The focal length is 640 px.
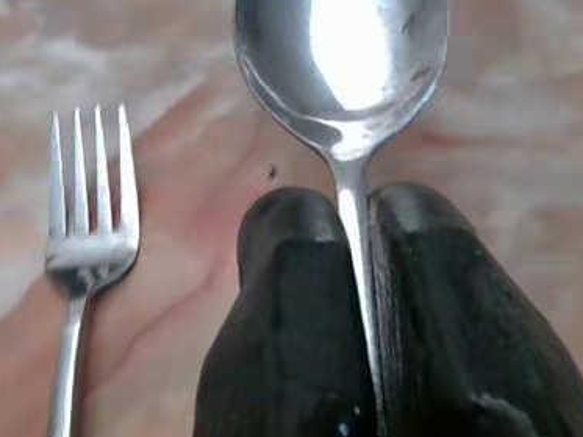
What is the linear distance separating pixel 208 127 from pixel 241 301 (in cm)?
13.3

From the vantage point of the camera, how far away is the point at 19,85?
0.221 m

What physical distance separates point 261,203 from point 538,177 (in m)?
0.107

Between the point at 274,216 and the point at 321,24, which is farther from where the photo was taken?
the point at 321,24

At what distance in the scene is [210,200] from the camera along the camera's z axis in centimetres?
17.6

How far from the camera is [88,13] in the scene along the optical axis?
0.835ft

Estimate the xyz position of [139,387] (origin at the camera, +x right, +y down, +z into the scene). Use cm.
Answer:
(-3.4, 3.8, 13.7)

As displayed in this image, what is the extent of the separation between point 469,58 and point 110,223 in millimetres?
132

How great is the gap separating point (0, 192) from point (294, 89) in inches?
4.29

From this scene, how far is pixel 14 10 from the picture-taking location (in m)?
0.260

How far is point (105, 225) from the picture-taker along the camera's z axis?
16.8cm

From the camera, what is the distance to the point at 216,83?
0.215 metres

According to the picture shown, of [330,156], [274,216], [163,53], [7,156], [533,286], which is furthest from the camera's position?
[163,53]

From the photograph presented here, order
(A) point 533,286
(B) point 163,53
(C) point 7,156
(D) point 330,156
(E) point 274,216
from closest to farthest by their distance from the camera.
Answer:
(E) point 274,216 < (D) point 330,156 < (A) point 533,286 < (C) point 7,156 < (B) point 163,53

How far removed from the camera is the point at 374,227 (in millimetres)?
93

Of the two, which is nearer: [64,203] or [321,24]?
[321,24]

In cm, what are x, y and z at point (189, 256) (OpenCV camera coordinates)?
(-2.6, 1.0, 16.2)

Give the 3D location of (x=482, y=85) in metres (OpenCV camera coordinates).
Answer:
(0.062, -0.043, 0.207)

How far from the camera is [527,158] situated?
0.183 m

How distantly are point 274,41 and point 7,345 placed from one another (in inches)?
3.72

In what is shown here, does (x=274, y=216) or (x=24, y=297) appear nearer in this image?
(x=274, y=216)

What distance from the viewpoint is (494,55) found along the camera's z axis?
0.218m

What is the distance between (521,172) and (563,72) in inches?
2.10
